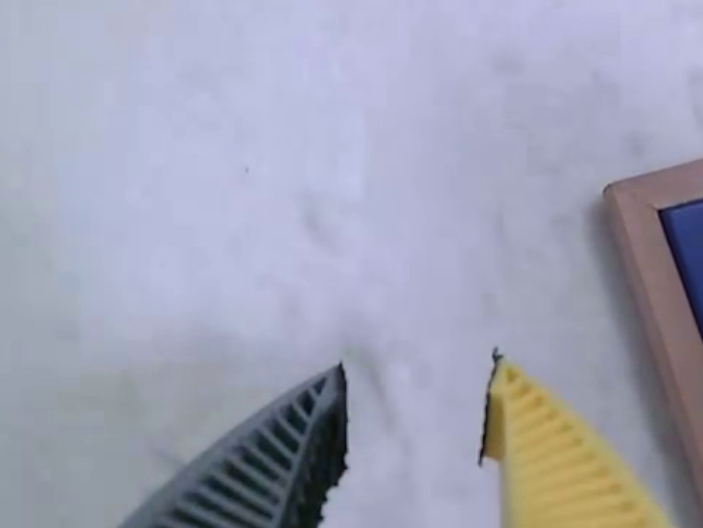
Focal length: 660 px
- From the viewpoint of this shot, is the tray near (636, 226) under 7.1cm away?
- No.
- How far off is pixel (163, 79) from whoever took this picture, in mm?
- That's 196mm.
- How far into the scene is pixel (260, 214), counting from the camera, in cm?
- 18cm from the camera.
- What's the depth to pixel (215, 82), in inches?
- 8in.
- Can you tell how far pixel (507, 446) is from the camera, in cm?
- The depth is 11cm.
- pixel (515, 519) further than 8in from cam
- No.
